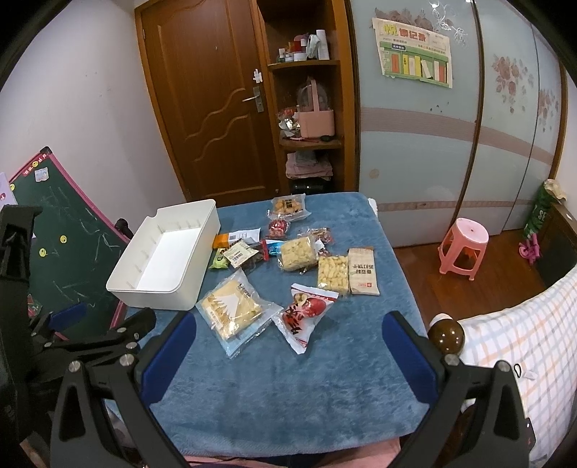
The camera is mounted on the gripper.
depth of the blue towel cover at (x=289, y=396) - 0.294m
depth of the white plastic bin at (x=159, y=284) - 0.501m
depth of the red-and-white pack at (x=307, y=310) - 0.334m
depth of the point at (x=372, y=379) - 0.293m
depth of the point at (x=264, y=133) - 1.440m
